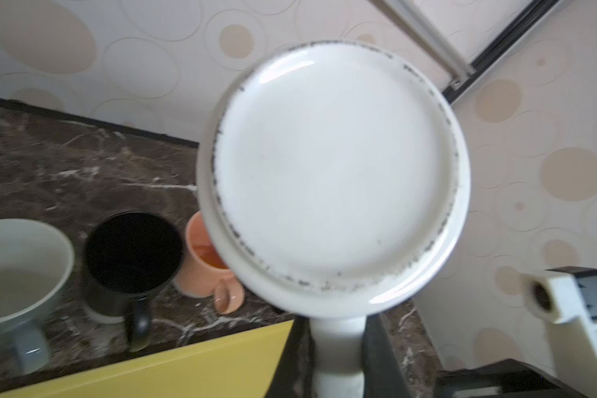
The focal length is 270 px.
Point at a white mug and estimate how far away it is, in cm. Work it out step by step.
Location: (334, 168)
Endpoints: (259, 64), (409, 296)
Span in pixels = √((409 - 259)² + (296 - 64)²) = 276 px
True span ≈ 7.4 cm
Distance from the camera = focal length × true span / span in pixels = 270 × 7.4 / 276 = 7.2 cm
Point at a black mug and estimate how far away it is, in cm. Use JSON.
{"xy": [133, 246], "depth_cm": 32.4}
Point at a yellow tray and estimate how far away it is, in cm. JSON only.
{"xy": [220, 371], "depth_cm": 33.9}
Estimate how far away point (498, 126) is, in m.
0.661
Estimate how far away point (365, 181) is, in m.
0.076
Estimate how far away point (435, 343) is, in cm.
68.9
